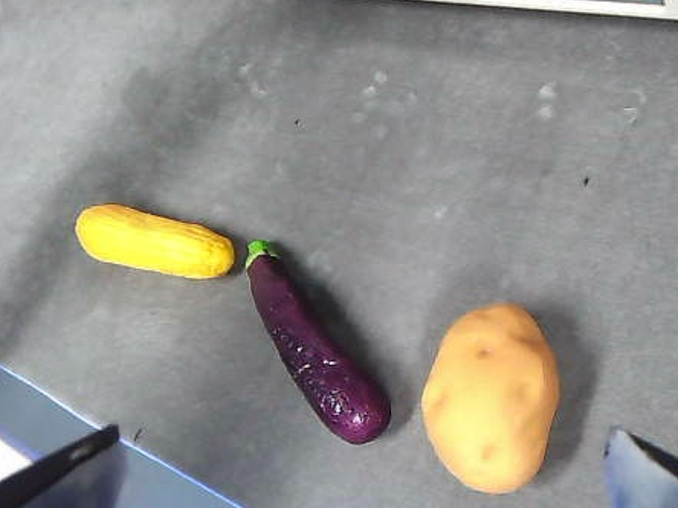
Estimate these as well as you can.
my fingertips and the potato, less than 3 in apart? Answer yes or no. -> no
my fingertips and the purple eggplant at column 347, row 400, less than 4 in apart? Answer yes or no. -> no
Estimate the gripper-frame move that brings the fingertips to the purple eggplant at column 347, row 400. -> 0.4 in left, 4.3 in down and 8.5 in forward
